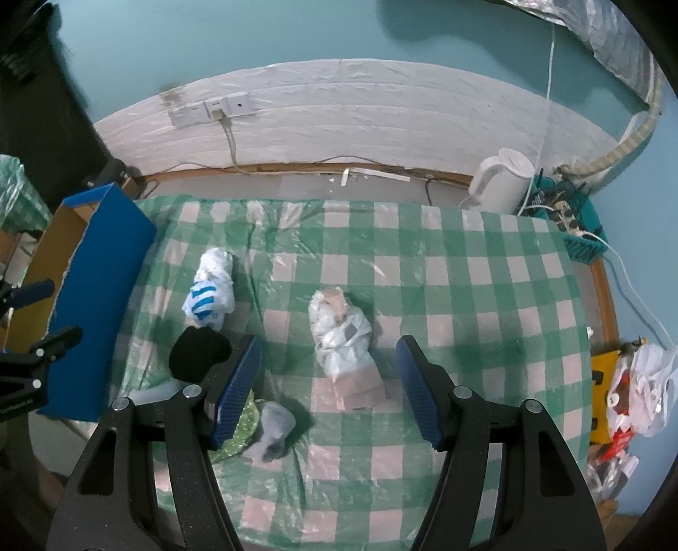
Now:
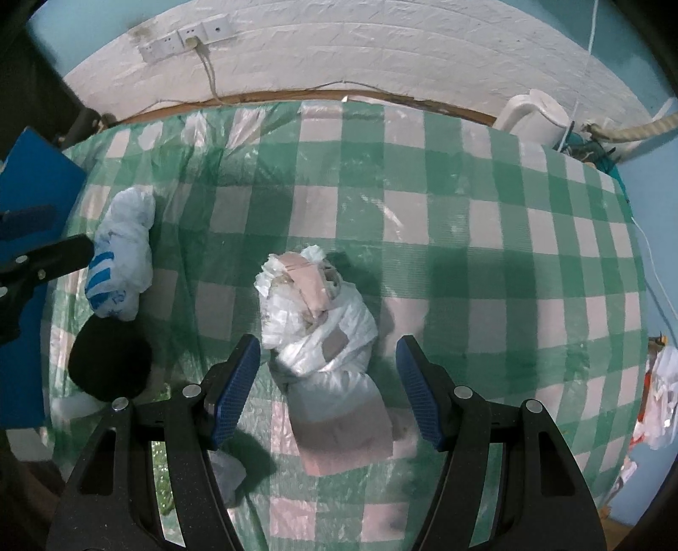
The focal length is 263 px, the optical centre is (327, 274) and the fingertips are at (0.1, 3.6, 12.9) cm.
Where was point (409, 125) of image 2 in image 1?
[389, 215]
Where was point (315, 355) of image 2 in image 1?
[341, 336]
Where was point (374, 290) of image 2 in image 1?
[370, 312]
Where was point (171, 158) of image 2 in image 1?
[239, 231]
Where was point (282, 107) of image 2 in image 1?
[313, 204]
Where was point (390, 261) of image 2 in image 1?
[378, 296]
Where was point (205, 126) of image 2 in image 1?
[262, 211]
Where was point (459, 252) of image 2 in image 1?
[419, 288]
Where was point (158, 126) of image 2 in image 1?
[226, 205]
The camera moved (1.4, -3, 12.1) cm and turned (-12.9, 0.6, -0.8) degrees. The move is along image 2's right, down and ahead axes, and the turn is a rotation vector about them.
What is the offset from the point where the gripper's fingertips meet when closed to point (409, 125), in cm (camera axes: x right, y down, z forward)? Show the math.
Same point in image 1: (389, 215)
Lens distortion: too large to triangulate
Depth ~ 15.8 cm
Right of the camera ~ 5.8 cm
Down from the camera ~ -10.5 cm
From the fingertips = (right, down, depth) - fingertips = (5.8, -10.5, 15.8) - (0.1, 3.6, 12.9) = (5.7, -14.1, 2.9) cm
Would closing now pinch that exact spot? no
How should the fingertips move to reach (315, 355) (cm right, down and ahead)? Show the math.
Same point in image 1: (341, 336)
Lens distortion: small
Without the rotation = (341, 336) rotated by (12.9, -0.6, 0.8) degrees = (337, 276)
Parallax in y = 276 - 355 = -79 px
Pixels from centre = 276 - 274 = 2 px
Depth = (focal length * move down - pixels from centre * move ahead) / parallax = (263 * (-3) - 2 * 12.1) / (-79) = (-789 - 24.2) / (-79) = -813.2 / (-79) = 10.3 cm
Right of the camera = (x - centre x) * depth / focal length = (315 - 327) * 10.3 / 263 = -0.5 cm
Down from the camera = (y - centre y) * depth / focal length = (355 - 274) * 10.3 / 263 = 3.2 cm
From the fingertips = (right, down, depth) - fingertips = (-0.5, 3.2, 10.3) - (0.1, 3.6, 12.9) = (-0.6, -0.4, -2.6) cm
Would closing now pinch that exact spot? yes
